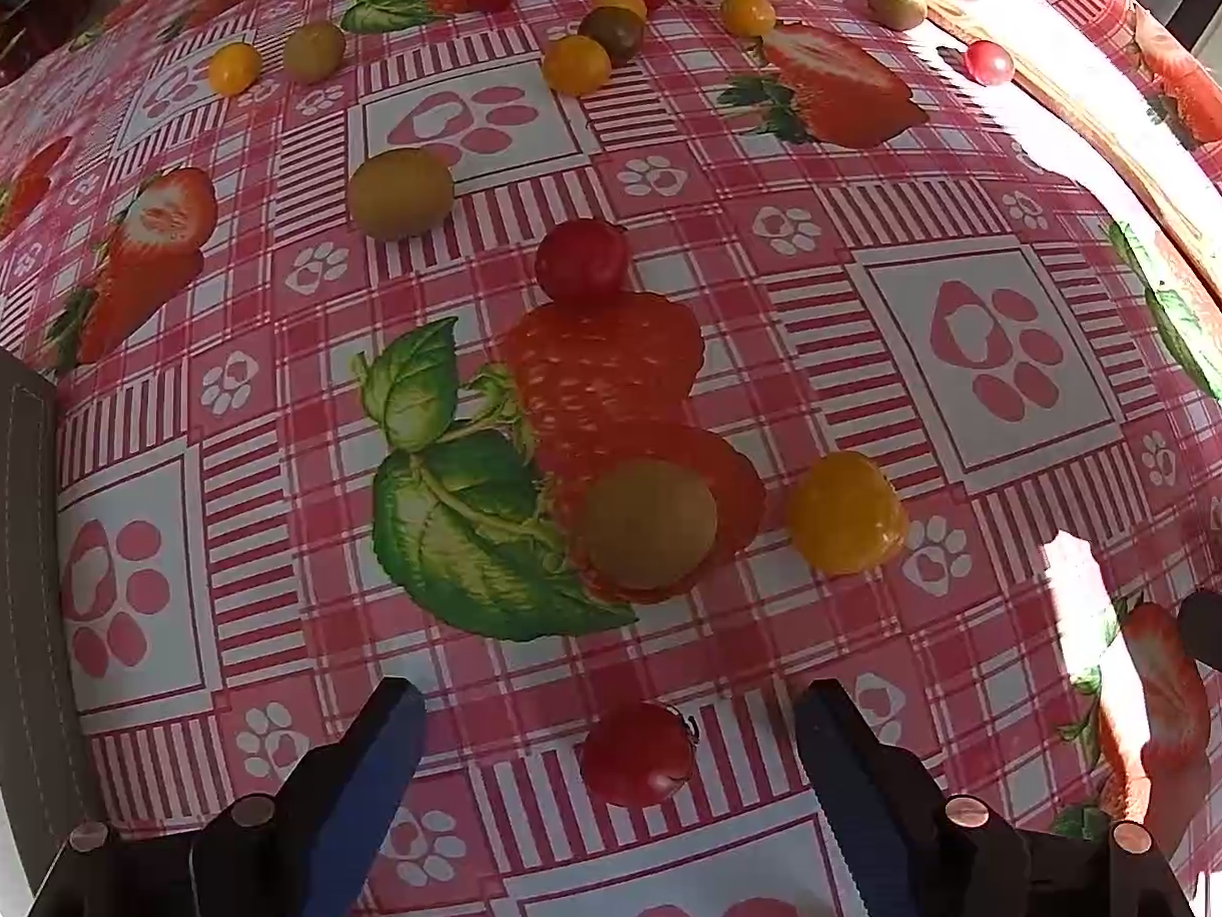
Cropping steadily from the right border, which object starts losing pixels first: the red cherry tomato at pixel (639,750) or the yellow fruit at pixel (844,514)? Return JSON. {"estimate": "the yellow fruit"}
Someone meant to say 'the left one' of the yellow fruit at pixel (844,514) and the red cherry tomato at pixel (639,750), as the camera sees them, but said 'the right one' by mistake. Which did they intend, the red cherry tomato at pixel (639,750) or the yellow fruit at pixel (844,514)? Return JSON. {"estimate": "the red cherry tomato"}
